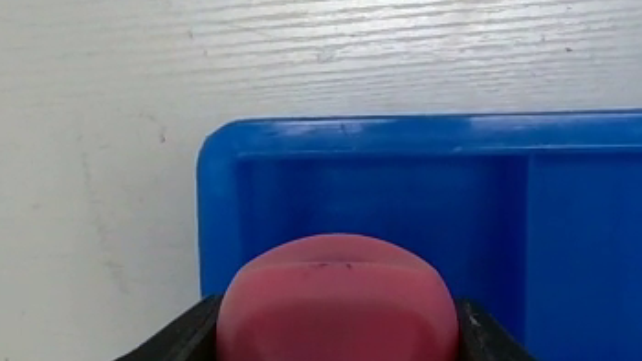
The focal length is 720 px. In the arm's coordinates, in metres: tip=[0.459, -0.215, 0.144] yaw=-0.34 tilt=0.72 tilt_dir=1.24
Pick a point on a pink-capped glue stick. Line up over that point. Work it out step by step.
Pink-capped glue stick: at (338, 341)
Going straight down, the gripper lands at: (341, 313)
Error right in the picture ≈ 0.001 m
Error up in the picture ≈ 0.003 m
Picture right, in the arm's axes = (cos(yaw), sin(yaw)) = (cos(-0.34), sin(-0.34)) = (0.943, -0.333)
Picture up, in the arm's axes = (-sin(yaw), cos(yaw)) = (0.333, 0.943)
Move = error right × picture right + error up × picture up = 0.001 × (0.943, -0.333) + 0.003 × (0.333, 0.943) = (0.002, 0.002) m
New position = tip + move = (0.459, -0.215) + (0.002, 0.002) = (0.461, -0.213) m
Distance to move = √(0.002² + 0.002²) = 0.003 m
Lined up to begin with (within 0.02 m)? 0.003 < 0.02, so yes
